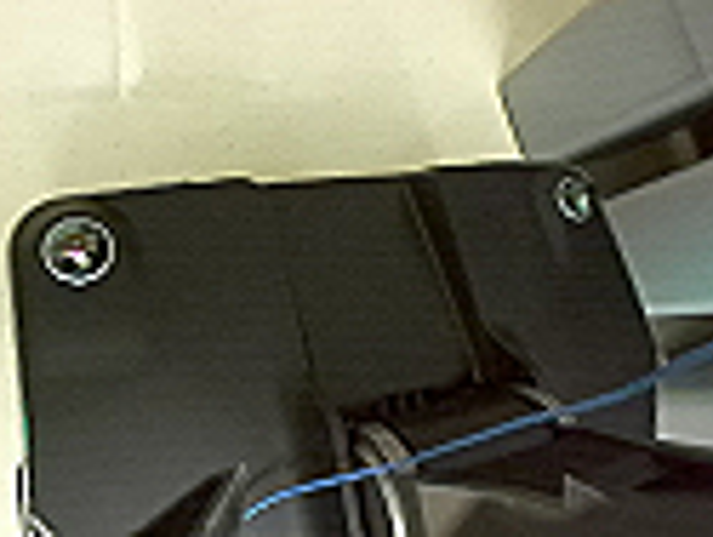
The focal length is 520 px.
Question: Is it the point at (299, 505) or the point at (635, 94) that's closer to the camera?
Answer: The point at (299, 505).

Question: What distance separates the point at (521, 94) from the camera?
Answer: 99.9 cm.

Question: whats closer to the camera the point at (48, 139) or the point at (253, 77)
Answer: The point at (48, 139).

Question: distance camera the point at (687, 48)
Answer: 73.5 cm.

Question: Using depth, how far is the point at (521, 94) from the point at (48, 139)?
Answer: 81.3 cm.

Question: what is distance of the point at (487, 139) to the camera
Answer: 99.3 cm.

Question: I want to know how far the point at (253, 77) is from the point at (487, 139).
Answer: 45.0 cm.

